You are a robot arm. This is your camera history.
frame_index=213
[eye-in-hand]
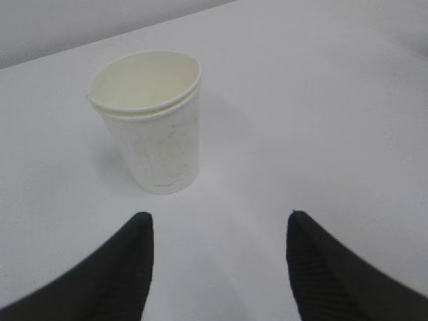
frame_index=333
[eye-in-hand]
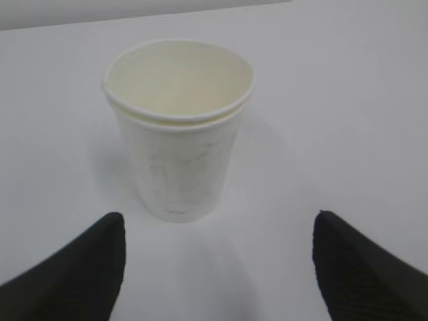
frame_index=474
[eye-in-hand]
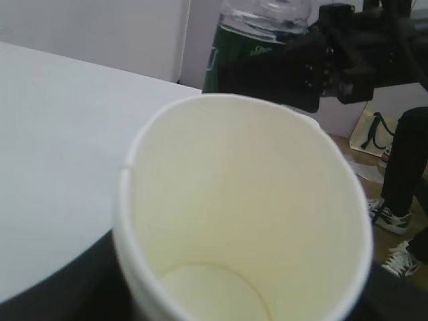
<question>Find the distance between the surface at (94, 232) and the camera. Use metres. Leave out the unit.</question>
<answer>0.268</answer>
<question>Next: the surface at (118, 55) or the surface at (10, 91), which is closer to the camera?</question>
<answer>surface at (10, 91)</answer>
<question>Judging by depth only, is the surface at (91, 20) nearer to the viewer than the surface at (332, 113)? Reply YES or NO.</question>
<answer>YES</answer>
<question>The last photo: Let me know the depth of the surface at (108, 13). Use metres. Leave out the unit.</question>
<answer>0.949</answer>
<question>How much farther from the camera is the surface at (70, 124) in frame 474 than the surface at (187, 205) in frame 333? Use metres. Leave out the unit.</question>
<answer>0.200</answer>
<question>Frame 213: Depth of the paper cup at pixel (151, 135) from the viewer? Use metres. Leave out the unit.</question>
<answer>0.206</answer>
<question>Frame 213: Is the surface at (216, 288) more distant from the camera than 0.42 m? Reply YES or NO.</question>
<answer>NO</answer>
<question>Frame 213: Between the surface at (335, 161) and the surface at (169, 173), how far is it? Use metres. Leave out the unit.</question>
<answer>0.136</answer>
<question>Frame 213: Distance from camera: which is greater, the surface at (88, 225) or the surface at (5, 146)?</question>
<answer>surface at (5, 146)</answer>
